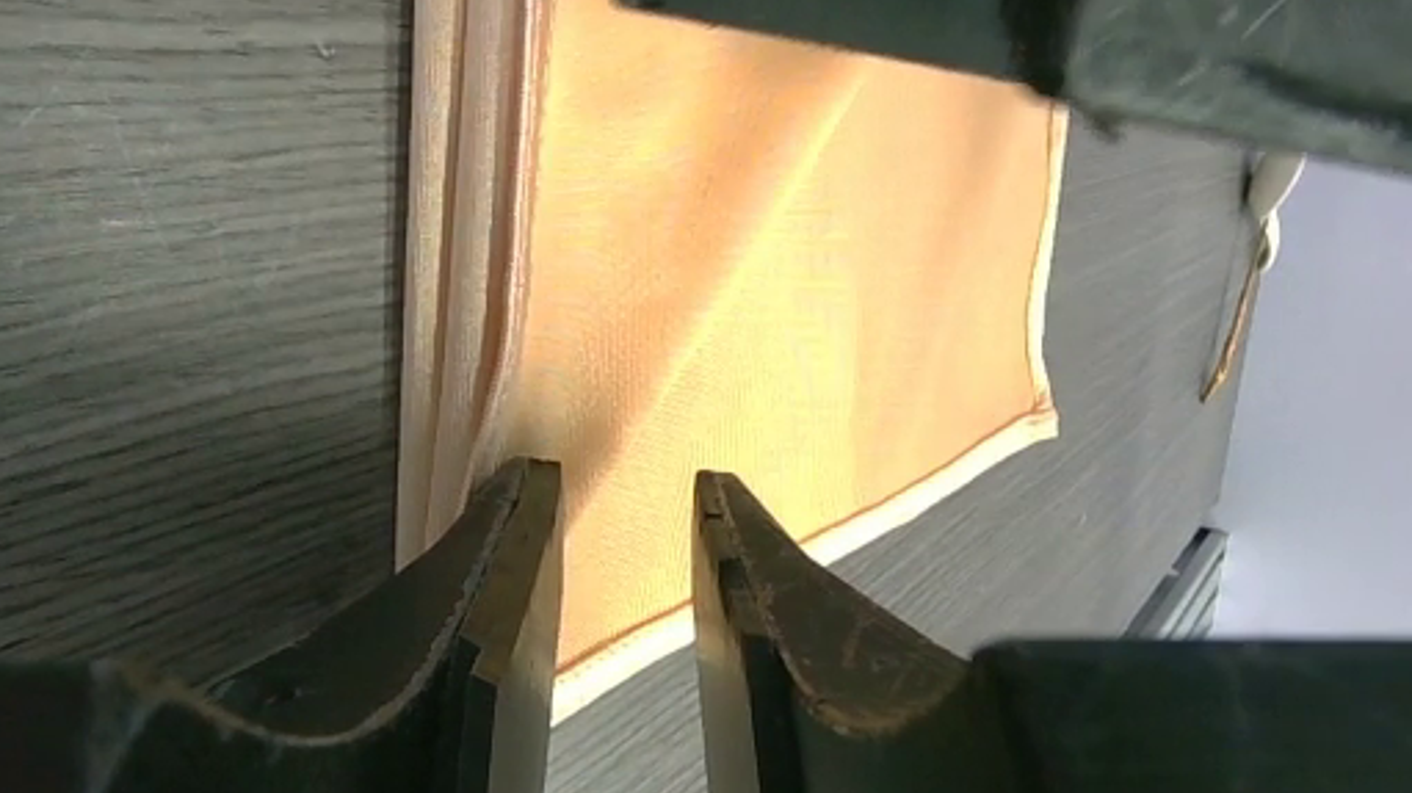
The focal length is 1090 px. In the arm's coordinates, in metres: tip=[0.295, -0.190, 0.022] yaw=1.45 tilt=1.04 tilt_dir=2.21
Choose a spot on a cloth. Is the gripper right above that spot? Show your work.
Cloth: pixel (755, 255)
Spot straight below the gripper: (545, 468)
Error right in the picture ≈ 0.051 m
Error up in the picture ≈ 0.025 m
Picture right, in the arm's axes = (cos(yaw), sin(yaw)) = (cos(1.45), sin(1.45)) = (0.121, 0.993)
Picture up, in the arm's axes = (-sin(yaw), cos(yaw)) = (-0.993, 0.121)
Move = error right × picture right + error up × picture up = 0.051 × (0.121, 0.993) + 0.025 × (-0.993, 0.121) = (-0.019, 0.054) m
Goal = tip + move = (0.295, -0.190) + (-0.019, 0.054) = (0.276, -0.136) m
Length of the move = √((-0.019)² + 0.054²) = 0.057 m
Lined up (within 0.02 m)? 0.057 ≥ 0.02, so no
